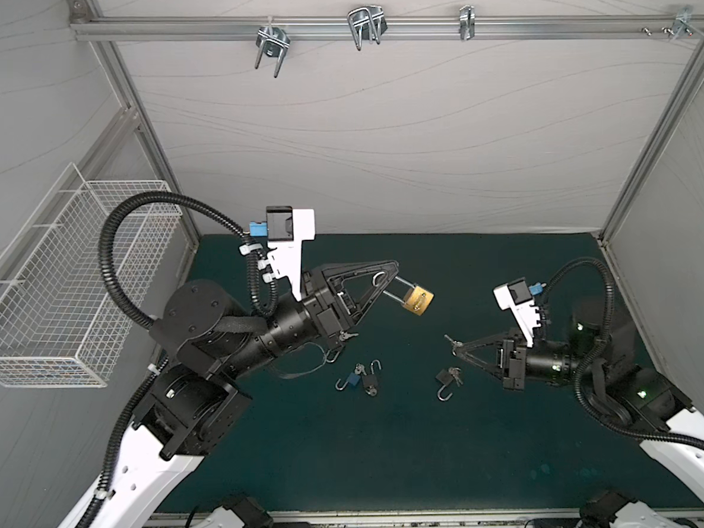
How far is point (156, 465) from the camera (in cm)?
39.2
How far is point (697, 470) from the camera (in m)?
0.461
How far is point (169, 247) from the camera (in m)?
0.777
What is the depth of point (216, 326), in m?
0.364
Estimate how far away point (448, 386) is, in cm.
94.7
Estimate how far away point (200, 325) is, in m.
0.365
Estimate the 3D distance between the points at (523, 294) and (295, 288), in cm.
32.7
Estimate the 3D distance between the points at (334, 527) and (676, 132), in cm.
111.1
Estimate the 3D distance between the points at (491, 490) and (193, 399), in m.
0.638
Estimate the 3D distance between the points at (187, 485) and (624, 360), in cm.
51.3
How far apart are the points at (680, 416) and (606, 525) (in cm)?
26.2
